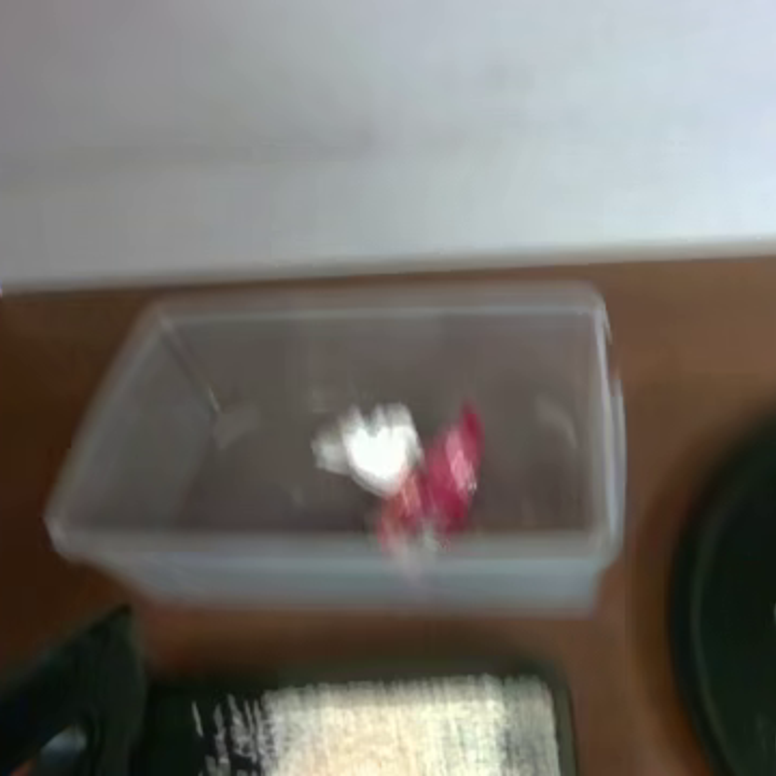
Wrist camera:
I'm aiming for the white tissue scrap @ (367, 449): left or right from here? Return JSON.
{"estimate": "left"}

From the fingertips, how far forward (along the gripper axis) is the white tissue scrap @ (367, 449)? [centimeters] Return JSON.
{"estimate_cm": 33.3}

